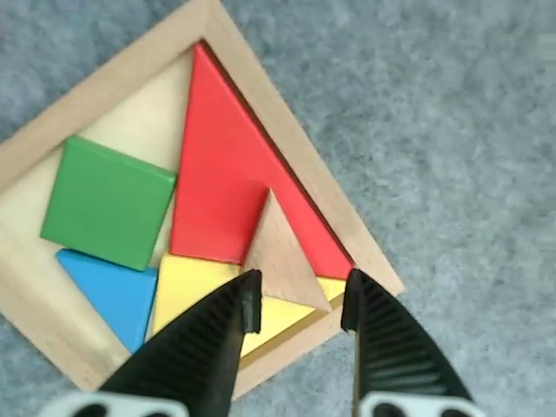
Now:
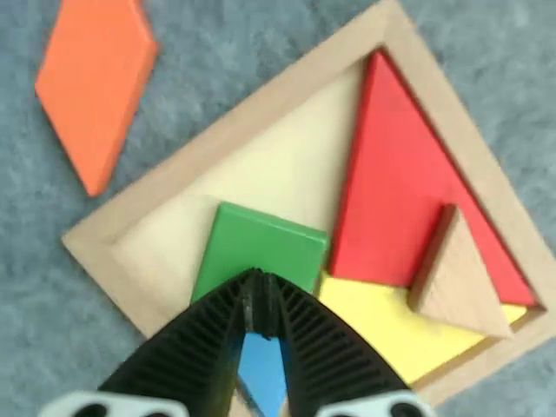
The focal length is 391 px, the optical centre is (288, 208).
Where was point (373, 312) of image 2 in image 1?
[210, 286]
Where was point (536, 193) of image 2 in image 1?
[363, 178]
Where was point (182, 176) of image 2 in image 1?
[18, 154]
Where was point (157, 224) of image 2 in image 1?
[3, 200]
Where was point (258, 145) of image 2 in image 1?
[96, 127]
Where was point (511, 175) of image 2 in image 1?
[340, 163]
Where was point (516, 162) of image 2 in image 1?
[344, 151]
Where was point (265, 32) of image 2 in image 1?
[99, 22]
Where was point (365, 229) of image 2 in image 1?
[197, 209]
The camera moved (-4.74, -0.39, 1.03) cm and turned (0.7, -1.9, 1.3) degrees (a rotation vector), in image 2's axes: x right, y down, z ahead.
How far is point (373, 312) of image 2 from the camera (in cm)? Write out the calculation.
Match in image 1: (210, 286)
Lens distortion: small
With the camera's turn undone = (210, 286) rotated by (-0.7, 1.9, -1.3) degrees = (225, 292)
Disparity in x = 225 - 373 = -148 px
Pixels from centre = 225 - 288 = -63 px
Depth = (focal length * move right - pixels from centre * move ahead) / disparity = (391 * (-4.74) - (-63) * 1.03) / (-148) = (-1853.34 - (-64.89)) / (-148) = -1788.45 / (-148) = 12.1 cm
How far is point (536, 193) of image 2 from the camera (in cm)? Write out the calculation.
Match in image 1: (363, 178)
Lens distortion: small
With the camera's turn undone = (363, 178) rotated by (-0.7, 1.9, -1.3) degrees = (376, 181)
Disparity in x = 376 - 536 = -160 px
Pixels from centre = 376 - 288 = 88 px
Depth = (focal length * move right - pixels from centre * move ahead) / disparity = (391 * (-4.74) - 88 * 1.03) / (-160) = (-1853.34 - 90.64) / (-160) = -1943.98 / (-160) = 12.1 cm
